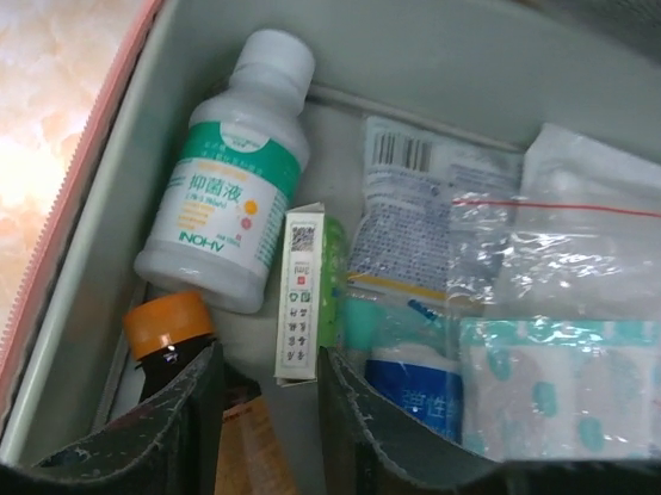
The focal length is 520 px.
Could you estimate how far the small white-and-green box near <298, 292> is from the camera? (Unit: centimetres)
Around 17.4 centimetres.
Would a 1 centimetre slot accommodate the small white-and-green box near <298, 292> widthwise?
nope
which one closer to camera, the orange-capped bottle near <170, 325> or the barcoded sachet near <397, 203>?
The orange-capped bottle is closer.
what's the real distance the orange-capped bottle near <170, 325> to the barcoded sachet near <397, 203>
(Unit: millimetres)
Close to 102 millimetres.
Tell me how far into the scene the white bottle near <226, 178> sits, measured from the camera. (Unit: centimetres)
It's 16.5 centimetres away.
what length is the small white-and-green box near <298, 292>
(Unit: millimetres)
Around 61 millimetres long.
